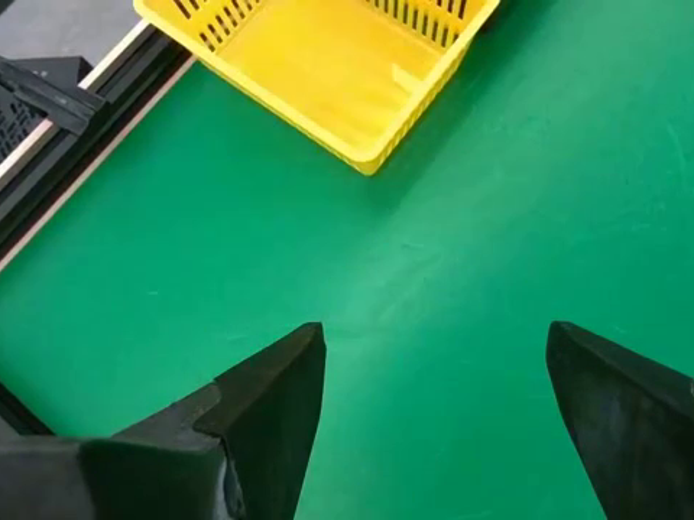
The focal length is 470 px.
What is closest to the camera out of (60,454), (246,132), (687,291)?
(60,454)

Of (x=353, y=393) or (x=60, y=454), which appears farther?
(x=353, y=393)

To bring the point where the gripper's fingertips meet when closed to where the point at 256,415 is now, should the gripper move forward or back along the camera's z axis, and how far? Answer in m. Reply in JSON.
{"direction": "back", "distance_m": 0.040}

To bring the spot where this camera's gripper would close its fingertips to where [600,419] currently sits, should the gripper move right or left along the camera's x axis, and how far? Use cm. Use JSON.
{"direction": "right", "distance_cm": 2.4}

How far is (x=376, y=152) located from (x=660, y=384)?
0.502 ft

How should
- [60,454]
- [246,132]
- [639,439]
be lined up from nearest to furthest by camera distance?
[60,454], [639,439], [246,132]

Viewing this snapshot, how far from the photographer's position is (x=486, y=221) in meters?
0.248

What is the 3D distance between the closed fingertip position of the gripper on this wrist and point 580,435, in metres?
0.036

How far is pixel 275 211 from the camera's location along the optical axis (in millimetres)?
263

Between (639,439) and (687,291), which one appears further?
(687,291)

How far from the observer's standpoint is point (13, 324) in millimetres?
267

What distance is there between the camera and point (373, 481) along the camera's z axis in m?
0.227

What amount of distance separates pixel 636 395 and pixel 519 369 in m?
0.170

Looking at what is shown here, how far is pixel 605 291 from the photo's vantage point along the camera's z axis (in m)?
0.232

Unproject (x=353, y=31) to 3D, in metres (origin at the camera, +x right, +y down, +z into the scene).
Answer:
(0.004, -0.134, 0.274)

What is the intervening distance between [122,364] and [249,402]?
21.5 cm

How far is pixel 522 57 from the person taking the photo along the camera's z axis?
26.7cm

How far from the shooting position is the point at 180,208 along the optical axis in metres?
0.271

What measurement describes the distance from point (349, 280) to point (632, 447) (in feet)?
0.611

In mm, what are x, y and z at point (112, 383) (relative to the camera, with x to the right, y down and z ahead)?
(-121, 64, 253)

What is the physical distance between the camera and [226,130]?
0.278m

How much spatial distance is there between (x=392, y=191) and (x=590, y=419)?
0.189 m

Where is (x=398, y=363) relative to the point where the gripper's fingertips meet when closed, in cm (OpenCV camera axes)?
(0.6, 3.3, 12.9)

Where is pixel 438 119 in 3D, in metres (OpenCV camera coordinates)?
(0.053, -0.081, 0.264)

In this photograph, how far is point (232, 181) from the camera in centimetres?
27.1

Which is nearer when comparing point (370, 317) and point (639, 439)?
point (639, 439)

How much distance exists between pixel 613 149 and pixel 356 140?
0.472ft
